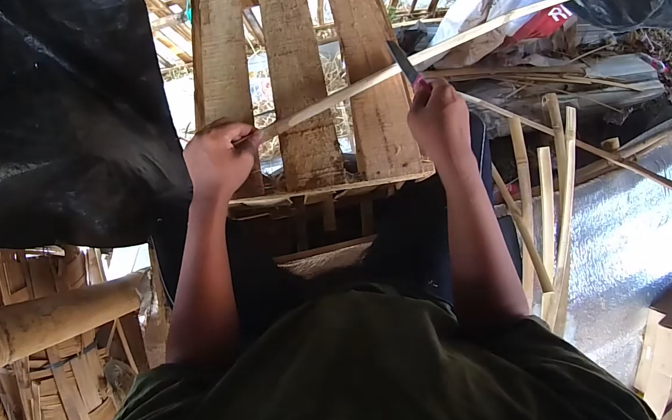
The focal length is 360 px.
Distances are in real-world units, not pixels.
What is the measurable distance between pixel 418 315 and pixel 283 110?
0.35m

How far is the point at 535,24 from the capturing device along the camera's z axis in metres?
0.83

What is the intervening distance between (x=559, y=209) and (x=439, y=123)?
0.47 m

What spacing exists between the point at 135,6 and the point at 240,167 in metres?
0.56

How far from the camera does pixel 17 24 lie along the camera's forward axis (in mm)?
518

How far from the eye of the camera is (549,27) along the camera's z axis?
841 millimetres

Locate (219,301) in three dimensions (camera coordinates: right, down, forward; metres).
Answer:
(-0.140, 0.118, 0.423)

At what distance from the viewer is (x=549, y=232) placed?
650 mm

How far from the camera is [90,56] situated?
68.4 cm

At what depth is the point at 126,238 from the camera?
0.76 m

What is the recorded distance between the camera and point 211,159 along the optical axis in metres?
0.43

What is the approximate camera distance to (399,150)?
0.51 metres

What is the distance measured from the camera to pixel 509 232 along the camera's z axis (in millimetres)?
674

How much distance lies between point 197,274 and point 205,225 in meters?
0.07

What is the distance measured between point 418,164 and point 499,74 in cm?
89.7

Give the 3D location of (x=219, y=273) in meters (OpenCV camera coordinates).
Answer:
(-0.145, 0.084, 0.436)

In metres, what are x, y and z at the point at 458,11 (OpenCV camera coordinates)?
(0.405, -0.587, 0.946)

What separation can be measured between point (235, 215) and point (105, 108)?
1.458ft
